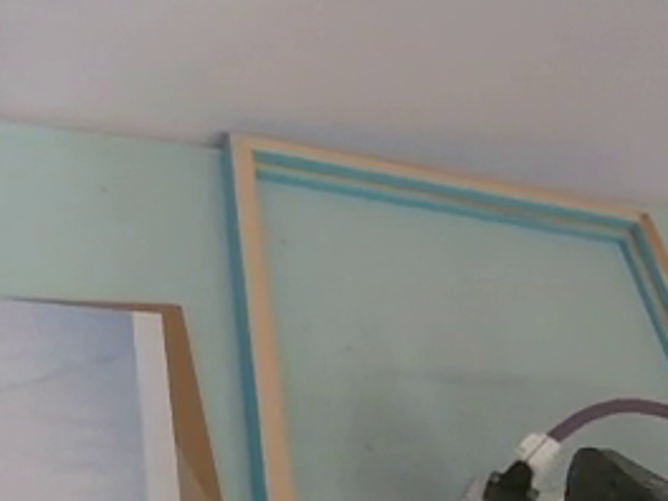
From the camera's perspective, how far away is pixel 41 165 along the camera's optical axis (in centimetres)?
68.3

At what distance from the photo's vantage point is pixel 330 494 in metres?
0.58

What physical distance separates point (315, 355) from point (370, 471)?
84mm

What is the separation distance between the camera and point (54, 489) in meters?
0.52

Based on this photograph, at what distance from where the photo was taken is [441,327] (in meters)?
0.71

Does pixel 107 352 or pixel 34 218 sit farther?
pixel 34 218

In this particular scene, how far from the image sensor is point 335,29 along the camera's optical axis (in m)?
0.71

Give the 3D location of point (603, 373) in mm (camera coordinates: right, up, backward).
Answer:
(178, -83, -732)

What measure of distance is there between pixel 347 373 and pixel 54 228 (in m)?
0.20

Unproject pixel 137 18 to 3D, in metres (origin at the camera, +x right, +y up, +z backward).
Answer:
(-0.122, 0.141, -0.675)

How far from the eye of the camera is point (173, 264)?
66.1cm

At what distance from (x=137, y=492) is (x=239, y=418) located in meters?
0.08

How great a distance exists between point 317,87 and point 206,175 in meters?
0.10

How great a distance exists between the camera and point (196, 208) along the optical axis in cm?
70.4

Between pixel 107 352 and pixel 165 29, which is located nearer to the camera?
pixel 107 352

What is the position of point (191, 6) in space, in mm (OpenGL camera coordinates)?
(-89, 148, -678)

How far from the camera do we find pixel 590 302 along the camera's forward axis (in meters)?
0.78

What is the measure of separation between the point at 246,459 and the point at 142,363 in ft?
0.26

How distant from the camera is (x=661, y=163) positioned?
2.852ft

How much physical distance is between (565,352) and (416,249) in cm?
12.2
